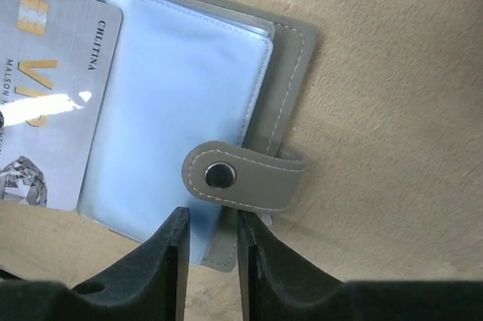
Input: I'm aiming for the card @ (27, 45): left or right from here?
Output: left
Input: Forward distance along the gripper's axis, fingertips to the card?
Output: 3.6 centimeters
